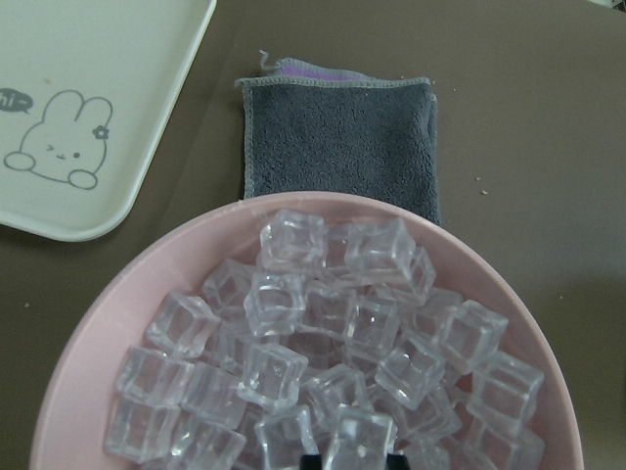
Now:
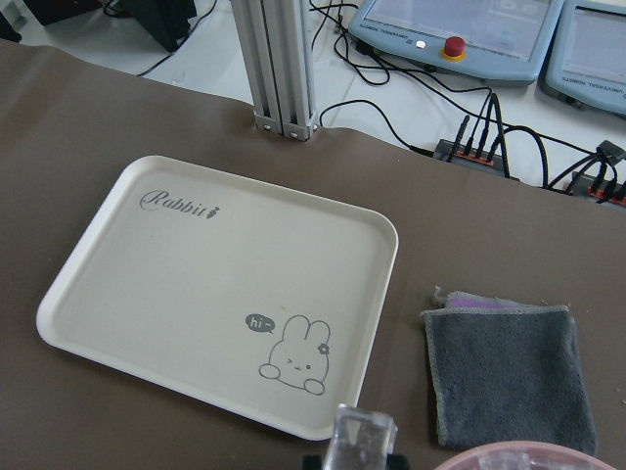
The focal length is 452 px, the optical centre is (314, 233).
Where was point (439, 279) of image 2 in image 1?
[271, 48]
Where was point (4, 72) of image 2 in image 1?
out of view
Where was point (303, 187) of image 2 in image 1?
out of view
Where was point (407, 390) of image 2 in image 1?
[212, 182]
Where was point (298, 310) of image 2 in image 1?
[69, 84]
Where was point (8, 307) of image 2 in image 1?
out of view
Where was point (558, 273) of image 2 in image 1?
[424, 46]
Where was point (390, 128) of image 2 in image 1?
out of view
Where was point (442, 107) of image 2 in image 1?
out of view
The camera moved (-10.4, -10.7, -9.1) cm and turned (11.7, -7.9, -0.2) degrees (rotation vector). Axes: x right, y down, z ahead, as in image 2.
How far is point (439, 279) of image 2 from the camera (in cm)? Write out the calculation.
Match in image 1: (271, 48)
Lens distortion: small
With the camera's turn undone = (271, 48) rotated by (-11.7, 7.9, 0.2) degrees = (335, 149)
Parallax in y = 149 - 279 = -130 px
Pixels from centre = 149 - 233 = -84 px
Depth = (focal length * move down - pixels from centre * move ahead) / parallax = (452 * (-10.7) - (-84) * (-9.1)) / (-130) = (-4836.4 - 764.4) / (-130) = -5600.8 / (-130) = 43.1 cm
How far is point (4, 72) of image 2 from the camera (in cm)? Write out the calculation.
Match in image 1: out of view, so can't triangulate
Estimated depth: about 59.8 cm
